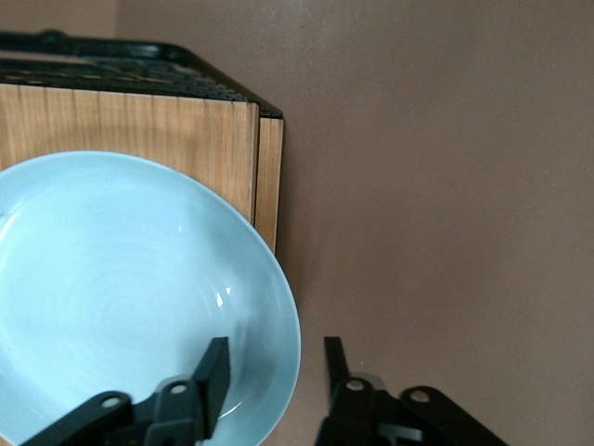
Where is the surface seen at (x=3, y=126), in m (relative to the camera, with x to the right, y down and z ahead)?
(-0.144, -0.048, 0.174)

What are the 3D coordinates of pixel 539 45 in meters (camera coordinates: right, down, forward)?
(0.199, -0.148, 0.294)

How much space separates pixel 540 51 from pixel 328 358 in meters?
0.31

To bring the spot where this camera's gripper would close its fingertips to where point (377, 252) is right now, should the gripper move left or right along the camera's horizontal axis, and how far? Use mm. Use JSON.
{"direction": "right", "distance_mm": 86}

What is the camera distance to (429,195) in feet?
1.08

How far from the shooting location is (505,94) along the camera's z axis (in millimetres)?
305

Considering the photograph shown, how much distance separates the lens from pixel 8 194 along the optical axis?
165mm

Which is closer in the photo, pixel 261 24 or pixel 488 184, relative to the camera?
pixel 261 24

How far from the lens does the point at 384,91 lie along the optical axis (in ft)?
1.01

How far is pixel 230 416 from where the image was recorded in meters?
0.19

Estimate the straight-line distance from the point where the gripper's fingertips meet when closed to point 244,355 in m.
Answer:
0.03

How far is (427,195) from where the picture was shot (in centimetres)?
33.0

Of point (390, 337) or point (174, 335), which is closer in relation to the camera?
point (174, 335)

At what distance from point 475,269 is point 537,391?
15.9cm

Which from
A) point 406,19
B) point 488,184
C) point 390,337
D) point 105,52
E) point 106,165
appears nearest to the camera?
point 105,52

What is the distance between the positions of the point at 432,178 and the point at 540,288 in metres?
0.16

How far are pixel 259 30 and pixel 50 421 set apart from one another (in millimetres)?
306

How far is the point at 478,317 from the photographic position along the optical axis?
35.8cm

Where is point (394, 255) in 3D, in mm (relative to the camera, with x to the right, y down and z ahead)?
(92, 29, 346)

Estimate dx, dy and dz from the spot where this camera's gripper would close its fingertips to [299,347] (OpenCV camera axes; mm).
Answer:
(11, -1, 7)

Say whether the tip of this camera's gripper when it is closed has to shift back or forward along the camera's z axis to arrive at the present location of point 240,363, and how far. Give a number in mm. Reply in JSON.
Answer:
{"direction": "forward", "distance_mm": 21}

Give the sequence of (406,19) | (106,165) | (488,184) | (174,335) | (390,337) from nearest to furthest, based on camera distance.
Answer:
1. (106,165)
2. (174,335)
3. (406,19)
4. (488,184)
5. (390,337)

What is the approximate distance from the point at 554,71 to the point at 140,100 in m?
0.33

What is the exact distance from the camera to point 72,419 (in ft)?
0.33

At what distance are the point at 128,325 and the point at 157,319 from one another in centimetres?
1.6

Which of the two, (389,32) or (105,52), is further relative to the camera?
(389,32)

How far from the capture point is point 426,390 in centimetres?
10.8
